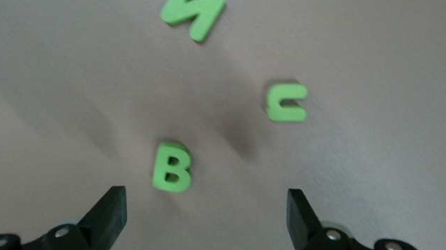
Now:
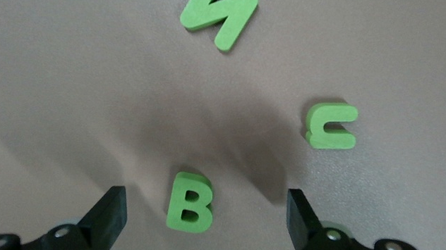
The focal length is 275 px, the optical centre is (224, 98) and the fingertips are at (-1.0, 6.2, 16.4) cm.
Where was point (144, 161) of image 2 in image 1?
[133, 132]
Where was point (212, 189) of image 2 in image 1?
[190, 155]
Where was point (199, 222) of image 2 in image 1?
[179, 183]
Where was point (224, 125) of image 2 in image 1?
[199, 102]
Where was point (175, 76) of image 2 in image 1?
[158, 62]
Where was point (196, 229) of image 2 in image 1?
[177, 188]
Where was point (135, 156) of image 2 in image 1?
[126, 128]
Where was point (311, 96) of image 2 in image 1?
[270, 77]
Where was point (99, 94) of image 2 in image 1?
[95, 78]
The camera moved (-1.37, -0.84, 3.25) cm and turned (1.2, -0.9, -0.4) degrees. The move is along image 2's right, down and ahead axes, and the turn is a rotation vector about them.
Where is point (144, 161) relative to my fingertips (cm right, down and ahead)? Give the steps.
Match in image 1: (133, 132)
Lens distortion: small
With the camera's turn undone = (133, 132) rotated by (-1.2, 0.9, 0.4) degrees = (137, 137)
Disparity in y = 137 − 161 = -24 px
Pixels from centre = 137 − 98 = 39 px
Depth = (focal length × move down − pixels from centre × move ahead) ÷ disparity = (275 × (-0.84) − 39 × 3.25) ÷ (-24) = (-231 − 126.75) ÷ (-24) = -357.75 ÷ (-24) = 14.9 cm
Right of the camera = (x − centre x) × depth ÷ focal length = (144 − 224) × 14.9 ÷ 275 = -4.3 cm
Down from the camera = (y − centre y) × depth ÷ focal length = (161 − 98) × 14.9 ÷ 275 = 3.4 cm
Offset = (right, down, depth) − fingertips = (-4.3, 3.4, 14.9) − (-1.0, 6.2, 16.4) = (-3.3, -2.8, -1.5) cm
Between the fingers? no
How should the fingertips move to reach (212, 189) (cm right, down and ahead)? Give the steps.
Match in image 1: (190, 155)
Lens distortion: small
With the camera's turn undone = (190, 155) rotated by (-1.2, 0.9, 0.4) degrees = (194, 161)
Disparity in y = 161 − 189 = -28 px
Pixels from centre = 161 − 98 = 63 px
Depth = (focal length × move down − pixels from centre × move ahead) ÷ disparity = (275 × (-0.84) − 63 × 3.25) ÷ (-28) = (-231 − 204.75) ÷ (-28) = -435.75 ÷ (-28) = 15.6 cm
Right of the camera = (x − centre x) × depth ÷ focal length = (212 − 224) × 15.6 ÷ 275 = -0.7 cm
Down from the camera = (y − centre y) × depth ÷ focal length = (189 − 98) × 15.6 ÷ 275 = 5.2 cm
Offset = (right, down, depth) − fingertips = (-0.7, 5.2, 15.6) − (-1.0, 6.2, 16.4) = (0.3, -1.0, -0.8) cm
Between the fingers? maybe
